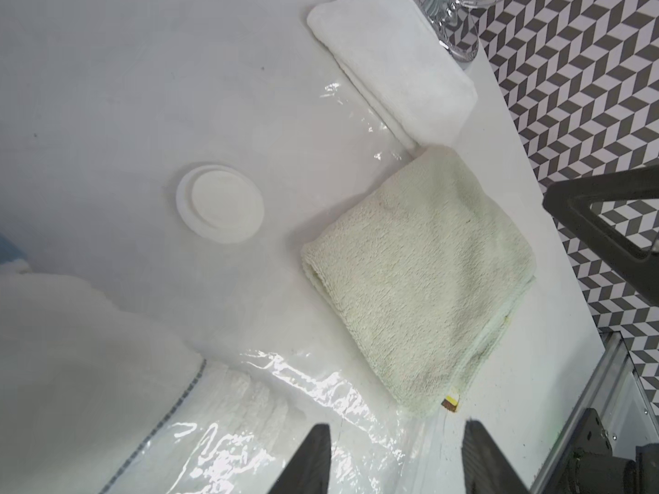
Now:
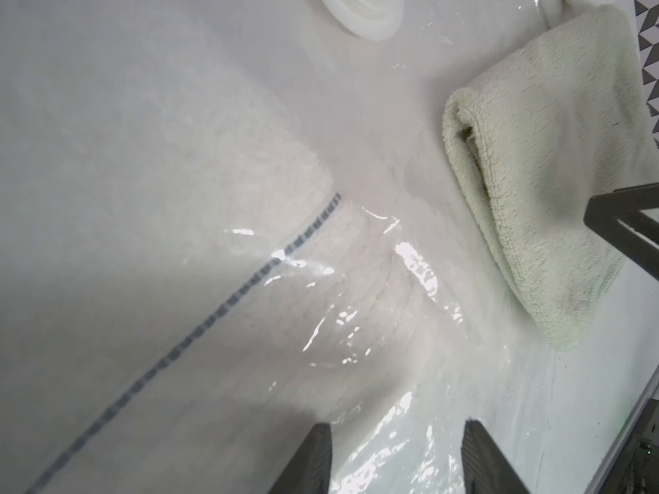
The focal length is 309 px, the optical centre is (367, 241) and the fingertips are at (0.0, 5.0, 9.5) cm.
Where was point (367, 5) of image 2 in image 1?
[226, 227]
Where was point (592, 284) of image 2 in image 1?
[458, 358]
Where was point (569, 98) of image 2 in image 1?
[417, 215]
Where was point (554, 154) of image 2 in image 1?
[404, 262]
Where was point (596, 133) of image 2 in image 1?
[452, 233]
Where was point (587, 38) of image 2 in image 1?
[424, 171]
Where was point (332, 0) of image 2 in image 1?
[201, 228]
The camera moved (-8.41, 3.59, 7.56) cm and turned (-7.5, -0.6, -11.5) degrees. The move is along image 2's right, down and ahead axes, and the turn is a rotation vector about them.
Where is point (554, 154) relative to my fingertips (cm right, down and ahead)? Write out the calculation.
In image 1: (404, 262)
Lens distortion: small
With the camera's turn undone = (404, 262) rotated by (7.5, 0.6, 11.5) degrees = (406, 229)
Disparity in x = 406 - 554 = -148 px
Pixels from centre = 406 - 367 = 39 px
Depth = (focal length · move right - pixels from centre · move ahead) / disparity = (309 · (-8.41) - 39 · 7.56) / (-148) = (-2598.69 - 294.84) / (-148) = -2893.53 / (-148) = 19.6 cm
Right of the camera ≈ 11.9 cm
Down from the camera ≈ -5.2 cm
From the fingertips = (right, down, depth) - fingertips = (11.9, -5.2, 19.6) - (0.0, 5.0, 9.5) = (11.9, -10.2, 10.1) cm
Would the fingertips close on that exact spot? no
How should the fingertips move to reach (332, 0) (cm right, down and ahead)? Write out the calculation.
In image 1: (201, 228)
Lens distortion: small, but non-square pixels can throw off triangulation
Estimated depth ≈ 12.7 cm
Right of the camera ≈ -1.5 cm
Down from the camera ≈ -9.3 cm
From the fingertips = (right, down, depth) - fingertips = (-1.5, -9.3, 12.7) - (0.0, 5.0, 9.5) = (-1.5, -14.3, 3.2) cm
Would the fingertips close on that exact spot? no
